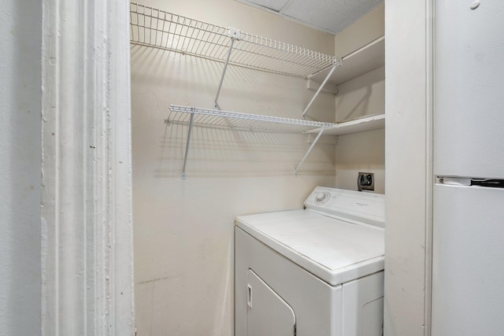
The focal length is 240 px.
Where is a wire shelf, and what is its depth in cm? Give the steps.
Position in the image: (239, 120)
Edges: (170, 114), (334, 125)
Size in the image = sqrt((334 - 170)**2 + (125 - 114)**2) = 164 px
Real size ~ 91.1 cm
Distance from the camera = focal length * real size / size in the image = 240 * 91.1 / 164 = 133.3 cm
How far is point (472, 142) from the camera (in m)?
0.62
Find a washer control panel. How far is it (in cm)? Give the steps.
Position in the image: (348, 204)
Edges: (306, 198), (384, 211)
Size in the image = sqrt((384 - 306)**2 + (211 - 198)**2) = 79 px
Real size ~ 43.9 cm
Distance from the camera = focal length * real size / size in the image = 240 * 43.9 / 79 = 133.4 cm
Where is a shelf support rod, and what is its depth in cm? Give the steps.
Position in the image: (224, 73)
Edges: (215, 107), (232, 38)
Size in the image = sqrt((232 - 215)**2 + (107 - 38)**2) = 71 px
Real size ~ 34.6 cm
Distance from the camera = focal length * real size / size in the image = 240 * 34.6 / 71 = 117.0 cm
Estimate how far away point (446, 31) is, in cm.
66.1
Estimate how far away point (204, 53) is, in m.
1.31
